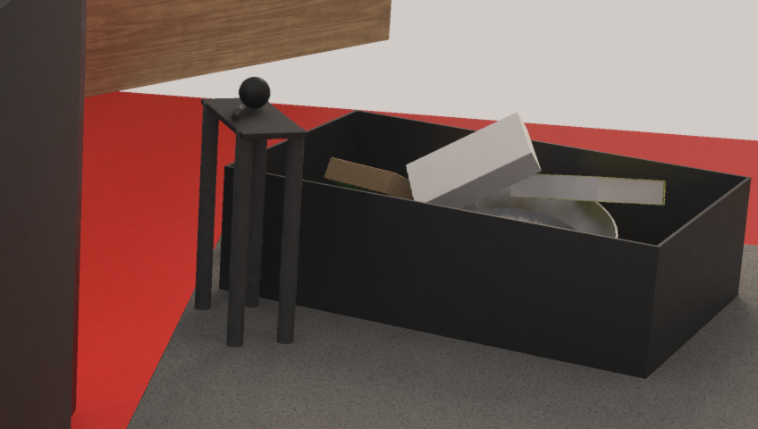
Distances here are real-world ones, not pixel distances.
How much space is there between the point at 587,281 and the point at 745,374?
234mm

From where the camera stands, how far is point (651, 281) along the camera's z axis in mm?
2735

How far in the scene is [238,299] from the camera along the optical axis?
9.081 feet

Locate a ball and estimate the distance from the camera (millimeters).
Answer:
[254, 92], 2804 millimeters

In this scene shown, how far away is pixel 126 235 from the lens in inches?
243.44

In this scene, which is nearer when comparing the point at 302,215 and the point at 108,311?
the point at 302,215

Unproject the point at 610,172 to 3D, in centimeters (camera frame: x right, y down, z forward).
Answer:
(32.5, -6.0, 315.3)

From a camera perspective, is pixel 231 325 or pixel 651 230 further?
pixel 651 230

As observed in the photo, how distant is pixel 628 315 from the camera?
275.8 cm

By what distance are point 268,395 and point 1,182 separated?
51.1 centimetres

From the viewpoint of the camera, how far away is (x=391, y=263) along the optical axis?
2.88m

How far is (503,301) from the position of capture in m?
2.83

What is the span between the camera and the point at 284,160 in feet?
10.20

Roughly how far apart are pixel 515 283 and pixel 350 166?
0.37m

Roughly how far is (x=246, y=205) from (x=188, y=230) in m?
3.55

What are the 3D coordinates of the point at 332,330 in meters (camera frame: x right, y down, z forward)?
(-0.059, 0.148, 2.870)

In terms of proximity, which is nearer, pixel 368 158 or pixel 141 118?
pixel 368 158

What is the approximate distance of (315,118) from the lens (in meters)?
7.62
